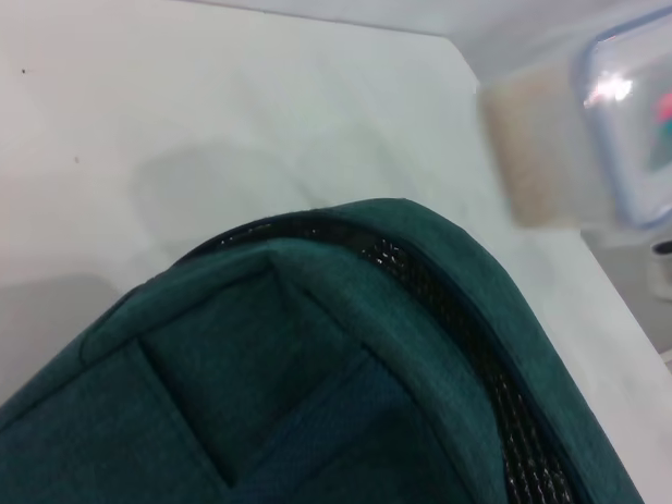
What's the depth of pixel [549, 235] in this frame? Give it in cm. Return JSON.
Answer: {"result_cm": 78}
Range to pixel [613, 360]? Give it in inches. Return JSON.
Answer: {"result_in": 29}
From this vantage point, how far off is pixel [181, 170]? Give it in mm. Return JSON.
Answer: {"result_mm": 420}
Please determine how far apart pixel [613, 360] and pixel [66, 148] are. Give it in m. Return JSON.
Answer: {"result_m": 0.60}
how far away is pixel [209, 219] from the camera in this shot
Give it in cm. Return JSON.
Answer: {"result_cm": 42}
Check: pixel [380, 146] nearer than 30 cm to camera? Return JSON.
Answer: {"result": false}
